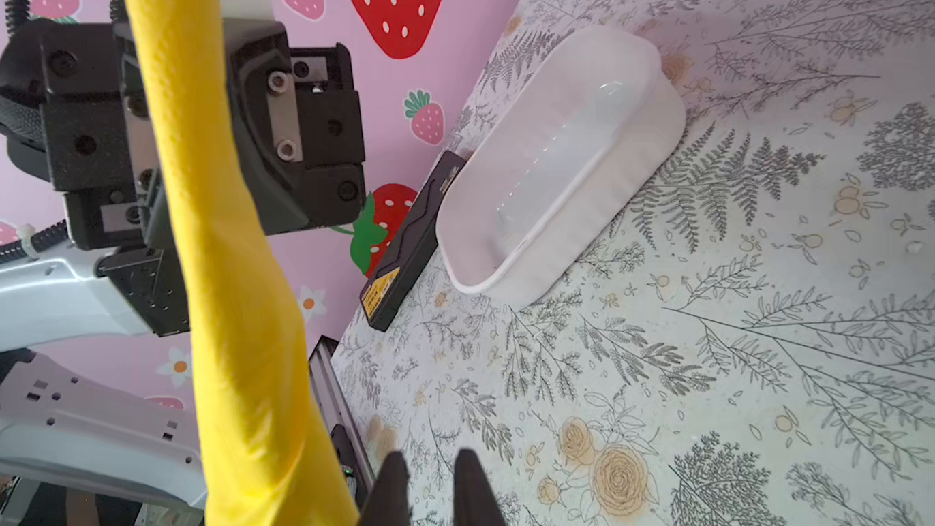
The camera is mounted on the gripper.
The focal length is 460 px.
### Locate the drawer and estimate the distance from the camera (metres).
no drawer in this image

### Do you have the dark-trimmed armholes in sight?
no

### Point to a white tray.
column 561, row 151

